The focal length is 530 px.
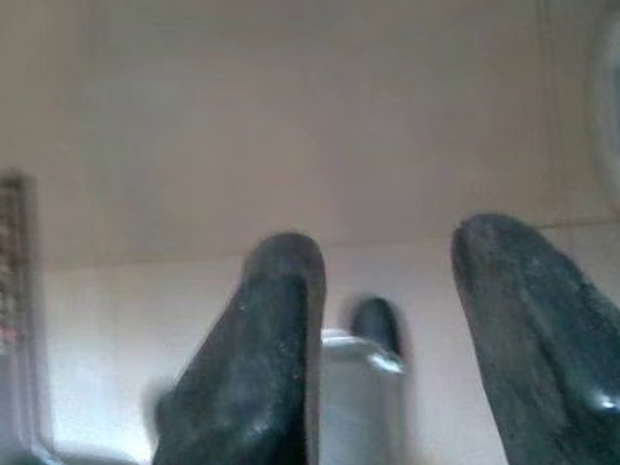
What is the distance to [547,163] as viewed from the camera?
0.625 meters

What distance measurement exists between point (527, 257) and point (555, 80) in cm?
64.2

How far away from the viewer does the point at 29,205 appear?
755mm

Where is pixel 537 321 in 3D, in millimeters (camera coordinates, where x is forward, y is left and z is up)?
(64, -28, -11)

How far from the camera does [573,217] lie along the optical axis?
2.026 ft

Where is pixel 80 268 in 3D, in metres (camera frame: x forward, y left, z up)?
(0.732, 0.316, -0.049)

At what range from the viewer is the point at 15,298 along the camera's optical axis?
739 millimetres

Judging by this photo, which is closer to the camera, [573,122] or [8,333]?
[573,122]

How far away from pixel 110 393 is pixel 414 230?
1.510 feet

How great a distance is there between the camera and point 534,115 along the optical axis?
62.9 cm

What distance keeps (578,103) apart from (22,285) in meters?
0.766

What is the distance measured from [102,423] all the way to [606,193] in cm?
70.6

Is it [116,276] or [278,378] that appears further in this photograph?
[116,276]

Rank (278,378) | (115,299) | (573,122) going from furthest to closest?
(115,299) > (573,122) > (278,378)

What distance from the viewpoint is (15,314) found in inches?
29.00

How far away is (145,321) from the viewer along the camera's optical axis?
0.707m

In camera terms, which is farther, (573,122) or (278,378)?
(573,122)

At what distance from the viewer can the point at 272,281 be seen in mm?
73

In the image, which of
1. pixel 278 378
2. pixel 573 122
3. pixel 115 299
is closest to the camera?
pixel 278 378

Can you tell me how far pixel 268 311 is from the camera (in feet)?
0.220

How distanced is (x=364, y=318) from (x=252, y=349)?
0.605 meters

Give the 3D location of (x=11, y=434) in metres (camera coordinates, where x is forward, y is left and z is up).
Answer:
(0.743, 0.414, -0.280)
